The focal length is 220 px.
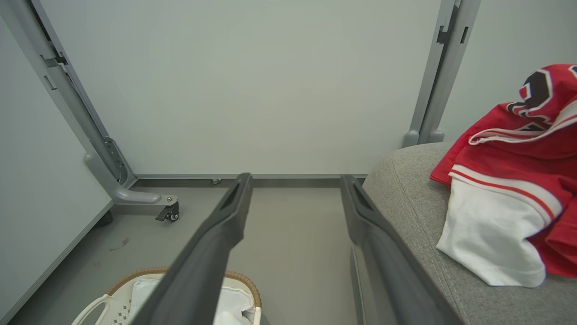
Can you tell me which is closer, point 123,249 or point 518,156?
point 518,156

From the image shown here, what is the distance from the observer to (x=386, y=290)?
0.060m

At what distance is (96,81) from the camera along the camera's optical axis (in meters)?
0.623

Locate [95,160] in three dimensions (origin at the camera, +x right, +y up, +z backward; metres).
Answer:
(-0.558, 0.006, -0.627)

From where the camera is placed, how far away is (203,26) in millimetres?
527

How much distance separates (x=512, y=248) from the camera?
17.7 centimetres

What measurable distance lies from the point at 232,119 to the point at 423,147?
0.502 metres

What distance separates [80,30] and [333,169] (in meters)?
0.810

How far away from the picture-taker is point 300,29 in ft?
1.705

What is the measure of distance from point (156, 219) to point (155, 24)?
543mm

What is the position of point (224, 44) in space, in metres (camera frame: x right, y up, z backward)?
(-0.158, 0.296, -0.549)

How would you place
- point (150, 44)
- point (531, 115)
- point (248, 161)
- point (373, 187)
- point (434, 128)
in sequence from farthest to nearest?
point (248, 161)
point (434, 128)
point (150, 44)
point (373, 187)
point (531, 115)

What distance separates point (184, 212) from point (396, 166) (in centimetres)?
69.2

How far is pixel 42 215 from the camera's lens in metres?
0.505

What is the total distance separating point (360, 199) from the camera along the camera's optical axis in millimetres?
93

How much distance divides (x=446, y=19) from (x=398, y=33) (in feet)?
0.353

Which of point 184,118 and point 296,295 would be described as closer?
point 296,295

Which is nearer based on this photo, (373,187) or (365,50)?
(373,187)

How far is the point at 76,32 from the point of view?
54.5cm

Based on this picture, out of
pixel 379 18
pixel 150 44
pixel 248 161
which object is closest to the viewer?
pixel 379 18

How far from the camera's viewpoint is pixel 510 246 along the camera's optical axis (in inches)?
7.00

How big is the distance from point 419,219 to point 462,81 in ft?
1.593

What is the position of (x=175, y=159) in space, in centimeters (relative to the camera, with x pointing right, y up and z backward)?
(-39.2, 1.2, -76.7)
